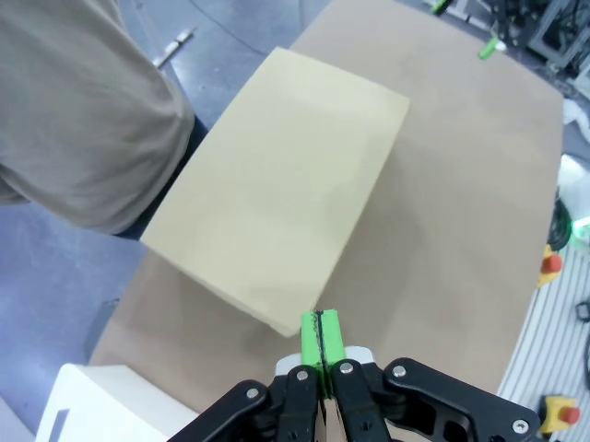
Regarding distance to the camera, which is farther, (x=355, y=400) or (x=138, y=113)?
(x=138, y=113)

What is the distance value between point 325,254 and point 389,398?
0.276 metres

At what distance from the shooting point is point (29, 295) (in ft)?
4.713

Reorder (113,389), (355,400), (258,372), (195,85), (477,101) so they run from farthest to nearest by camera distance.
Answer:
(195,85) > (477,101) > (258,372) > (113,389) > (355,400)

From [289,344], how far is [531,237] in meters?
0.451

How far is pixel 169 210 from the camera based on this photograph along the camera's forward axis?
38.2cm

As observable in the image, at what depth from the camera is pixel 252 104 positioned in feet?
1.383

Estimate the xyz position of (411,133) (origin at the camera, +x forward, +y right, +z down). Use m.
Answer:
(0.543, 0.202, -0.162)

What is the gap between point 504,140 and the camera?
540mm

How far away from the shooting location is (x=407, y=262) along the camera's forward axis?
0.483 m

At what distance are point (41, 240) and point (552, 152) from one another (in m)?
2.226

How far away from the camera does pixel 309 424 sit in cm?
7.7

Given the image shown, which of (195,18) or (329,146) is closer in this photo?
(329,146)

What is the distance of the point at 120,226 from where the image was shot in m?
0.635

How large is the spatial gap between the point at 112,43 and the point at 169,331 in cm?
44.7

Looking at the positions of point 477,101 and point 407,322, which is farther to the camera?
point 477,101

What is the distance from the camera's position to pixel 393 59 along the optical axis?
0.592 meters

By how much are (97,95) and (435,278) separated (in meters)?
0.582

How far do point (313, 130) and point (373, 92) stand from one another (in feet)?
0.348

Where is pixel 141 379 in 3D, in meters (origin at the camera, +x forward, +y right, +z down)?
(0.425, -0.228, 0.228)

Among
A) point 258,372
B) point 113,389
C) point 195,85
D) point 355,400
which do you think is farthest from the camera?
point 195,85

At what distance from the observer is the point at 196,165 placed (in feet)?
1.306

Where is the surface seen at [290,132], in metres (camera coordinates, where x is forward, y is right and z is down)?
(0.409, -0.006, -0.118)
